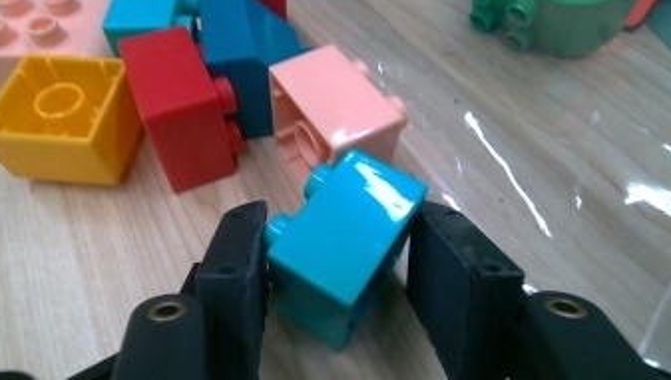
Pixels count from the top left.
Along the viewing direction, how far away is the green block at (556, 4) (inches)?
5.5

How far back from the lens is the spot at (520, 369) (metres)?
0.065

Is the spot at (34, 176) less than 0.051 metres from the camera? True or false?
False

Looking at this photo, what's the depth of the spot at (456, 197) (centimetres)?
12.9

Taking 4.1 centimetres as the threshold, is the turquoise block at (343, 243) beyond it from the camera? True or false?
True

